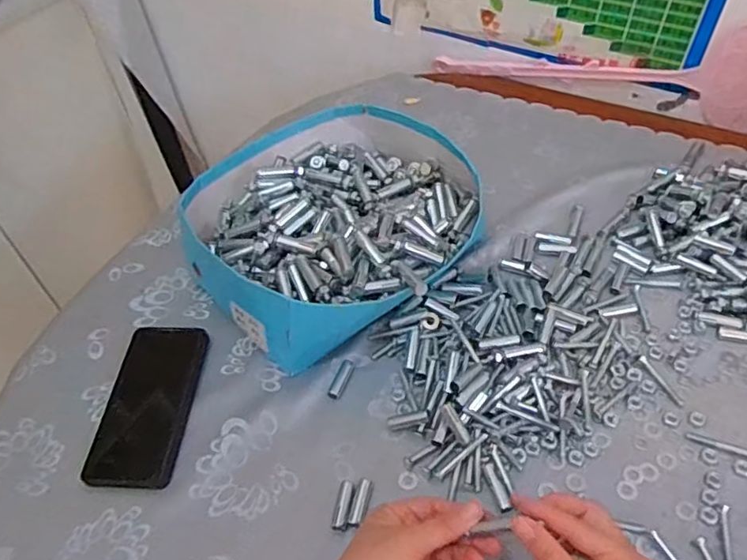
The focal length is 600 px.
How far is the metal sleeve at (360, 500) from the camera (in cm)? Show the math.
Edges: (366, 478), (354, 528)
True span across the line of sight ≈ 4.1 cm
Apparent span = √((366 − 354)² + (528 − 478)²) = 51 px
Distance = focal length × true span / apparent span = 600 × 4.1 / 51 = 48.2 cm
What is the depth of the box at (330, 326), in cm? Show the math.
Edges: (212, 301), (449, 137)
True span across the line of sight ≈ 30.5 cm
Apparent span = √((449 − 212)² + (301 − 137)²) = 288 px
Distance = focal length × true span / apparent span = 600 × 30.5 / 288 = 63.5 cm
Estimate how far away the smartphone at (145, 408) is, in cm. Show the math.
Edges: (171, 327), (122, 488)
True span across the line of sight ≈ 15.7 cm
Apparent span = √((171 − 122)² + (488 − 327)²) = 168 px
Distance = focal length × true span / apparent span = 600 × 15.7 / 168 = 56.1 cm
